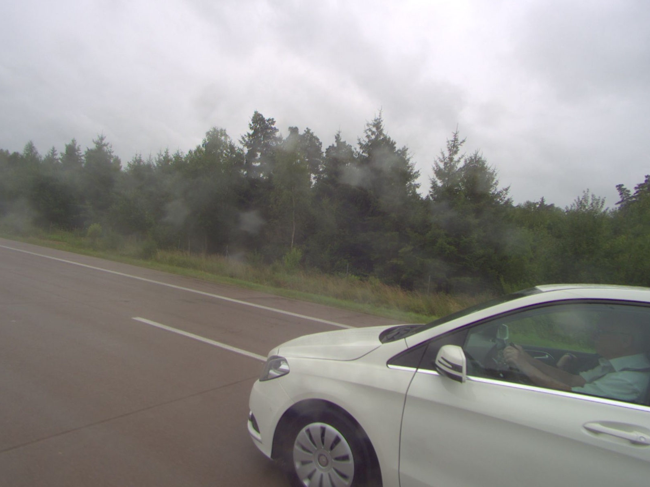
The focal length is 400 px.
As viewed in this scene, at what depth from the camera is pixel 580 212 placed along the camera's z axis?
21368 millimetres

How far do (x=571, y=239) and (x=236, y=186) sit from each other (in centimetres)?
2572

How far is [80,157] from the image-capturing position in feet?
172

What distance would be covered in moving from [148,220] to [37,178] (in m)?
19.6

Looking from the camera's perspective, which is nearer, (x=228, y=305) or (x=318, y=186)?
(x=228, y=305)

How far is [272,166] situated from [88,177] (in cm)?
2855

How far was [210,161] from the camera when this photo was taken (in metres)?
33.2

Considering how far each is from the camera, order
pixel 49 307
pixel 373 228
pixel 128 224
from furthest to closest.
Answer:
pixel 128 224
pixel 373 228
pixel 49 307

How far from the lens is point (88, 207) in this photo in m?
44.4

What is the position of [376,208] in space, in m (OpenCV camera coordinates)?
(3.81, -2.50, 30.05)

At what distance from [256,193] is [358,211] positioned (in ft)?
28.2

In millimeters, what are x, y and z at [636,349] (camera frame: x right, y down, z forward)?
(1357, 446, 1770)

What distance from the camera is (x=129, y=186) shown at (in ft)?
155

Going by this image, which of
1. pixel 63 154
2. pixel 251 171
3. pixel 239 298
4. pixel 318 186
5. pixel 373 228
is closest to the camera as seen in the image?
pixel 239 298

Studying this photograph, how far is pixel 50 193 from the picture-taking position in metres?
45.2

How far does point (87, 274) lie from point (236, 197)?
20.1m

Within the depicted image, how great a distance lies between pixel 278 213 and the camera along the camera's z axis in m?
29.6

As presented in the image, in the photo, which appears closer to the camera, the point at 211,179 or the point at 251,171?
the point at 211,179

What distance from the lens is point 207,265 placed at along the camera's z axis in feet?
87.2

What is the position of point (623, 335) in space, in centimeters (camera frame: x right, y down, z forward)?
(146, 43, 199)

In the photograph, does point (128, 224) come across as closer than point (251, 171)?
No

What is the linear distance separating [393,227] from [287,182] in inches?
341

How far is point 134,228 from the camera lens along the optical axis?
132ft
